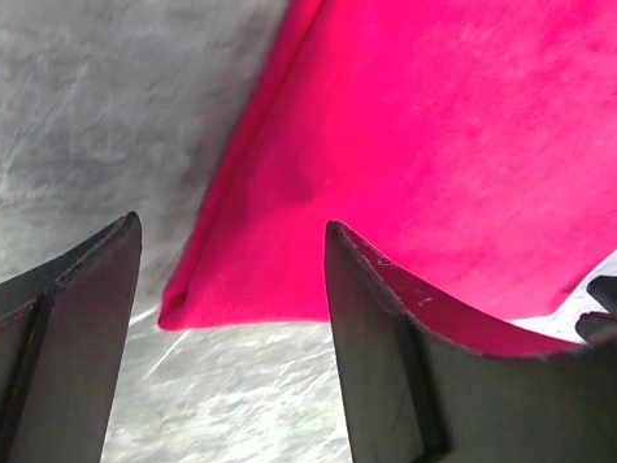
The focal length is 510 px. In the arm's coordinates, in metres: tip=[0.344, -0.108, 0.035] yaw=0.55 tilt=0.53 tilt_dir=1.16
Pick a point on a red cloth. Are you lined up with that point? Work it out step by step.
Red cloth: at (459, 102)
Where the gripper would land: (203, 187)
Offset right in the image: about 0.091 m
Offset up in the image: about 0.020 m
Image right, in the arm's axes = (cos(yaw), sin(yaw)) = (cos(0.55), sin(0.55)) = (0.853, 0.523)
Image up, in the arm's axes = (-sin(yaw), cos(yaw)) = (-0.523, 0.853)
Move = offset right * image right + offset up * image up = 0.091 * (0.853, 0.523) + 0.020 * (-0.523, 0.853) = (0.067, 0.065) m
New position = tip + move = (0.344, -0.108) + (0.067, 0.065) = (0.411, -0.043) m
Length of the move = sqrt(0.067^2 + 0.065^2) = 0.093 m
Lined up (within 0.02 m)? 0.093 >= 0.02, so no
